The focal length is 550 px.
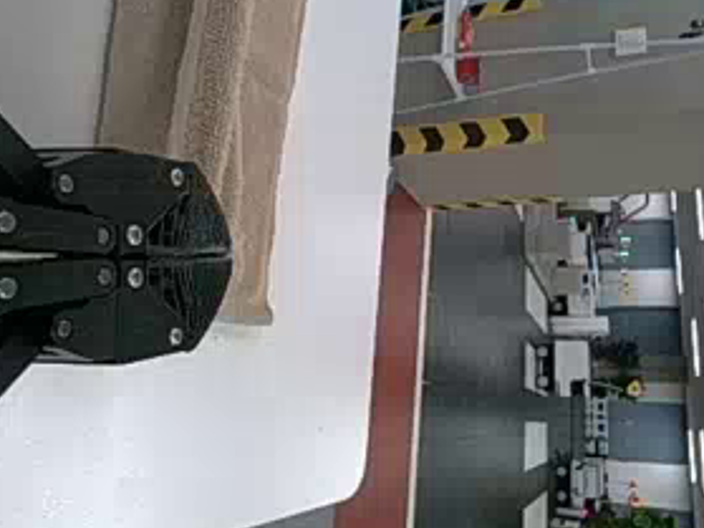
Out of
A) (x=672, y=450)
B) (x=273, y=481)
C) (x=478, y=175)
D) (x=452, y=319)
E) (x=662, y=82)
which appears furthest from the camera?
(x=672, y=450)

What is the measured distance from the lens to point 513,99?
7.474 ft

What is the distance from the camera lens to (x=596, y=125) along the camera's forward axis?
212.6 centimetres

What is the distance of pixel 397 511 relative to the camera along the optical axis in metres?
2.90

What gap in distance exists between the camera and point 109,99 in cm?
35.2

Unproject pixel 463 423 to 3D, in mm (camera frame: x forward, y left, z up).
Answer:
(3977, -821, -1168)

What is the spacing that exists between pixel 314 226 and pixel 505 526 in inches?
217.66

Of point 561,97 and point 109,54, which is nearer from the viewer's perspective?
point 109,54

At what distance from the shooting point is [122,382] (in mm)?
339

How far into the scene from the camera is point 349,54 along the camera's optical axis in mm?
615

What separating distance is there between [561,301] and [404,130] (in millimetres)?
7364

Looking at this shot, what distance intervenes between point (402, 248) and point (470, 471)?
6.850 ft

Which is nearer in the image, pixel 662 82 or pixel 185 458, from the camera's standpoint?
pixel 185 458

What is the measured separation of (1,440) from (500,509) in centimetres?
541.5

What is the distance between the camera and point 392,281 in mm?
2887

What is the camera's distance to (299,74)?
0.52 metres

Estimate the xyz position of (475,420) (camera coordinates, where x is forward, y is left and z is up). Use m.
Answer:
(4.313, -0.994, -1.250)

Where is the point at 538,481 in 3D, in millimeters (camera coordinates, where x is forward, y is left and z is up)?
(7066, -2481, -2883)

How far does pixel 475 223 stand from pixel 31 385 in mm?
4407

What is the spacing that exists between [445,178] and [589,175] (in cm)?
70.6

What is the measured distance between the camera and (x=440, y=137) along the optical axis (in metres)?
2.43

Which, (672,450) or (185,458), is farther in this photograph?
(672,450)

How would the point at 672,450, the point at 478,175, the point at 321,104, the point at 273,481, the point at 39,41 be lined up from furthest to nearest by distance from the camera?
the point at 672,450 > the point at 478,175 > the point at 321,104 > the point at 273,481 > the point at 39,41
